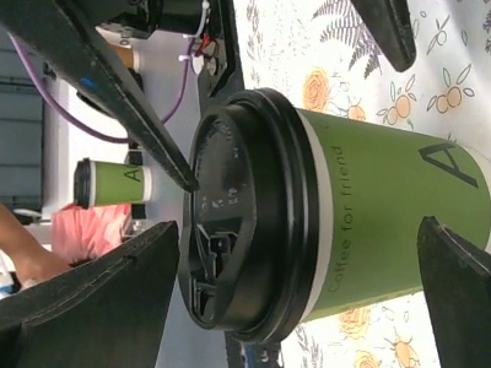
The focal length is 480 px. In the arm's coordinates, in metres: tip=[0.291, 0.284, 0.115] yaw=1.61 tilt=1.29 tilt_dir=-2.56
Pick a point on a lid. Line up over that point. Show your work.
Lid: at (251, 214)
Spot straight below the gripper: (297, 232)
Error right in the picture ≈ 0.001 m
Error up in the picture ≈ 0.006 m
Picture right, in the arm's axes = (cos(yaw), sin(yaw)) = (cos(1.61), sin(1.61)) = (-0.039, 0.999)
Picture up, in the arm's axes = (-sin(yaw), cos(yaw)) = (-0.999, -0.039)
Move = error right × picture right + error up × picture up = 0.001 × (-0.039, 0.999) + 0.006 × (-0.999, -0.039) = (-0.006, 0.001) m
Goal = tip + move = (0.291, 0.284) + (-0.006, 0.001) = (0.285, 0.285) m
Length of the move = √((-0.006)² + 0.001²) = 0.006 m
Lined up already (within 0.02 m)? 0.006 < 0.02, so yes
